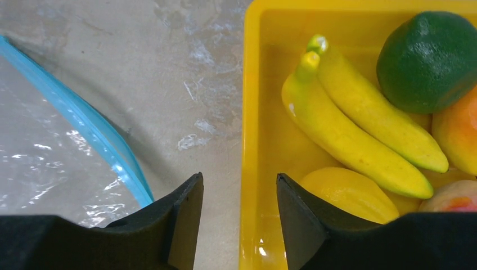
If the gripper closed right now aiming at the avocado at (426, 67), on which side of the avocado at (426, 67), from the camera's view, would the gripper close, left or right?
left
To lose sight of the avocado at (426, 67) as quickly as possible by panning, which way should the camera go, right or left?
left
Should a centred tool travel towards or away from the right side of the frame to grab the yellow tray at (356, 23)?
towards
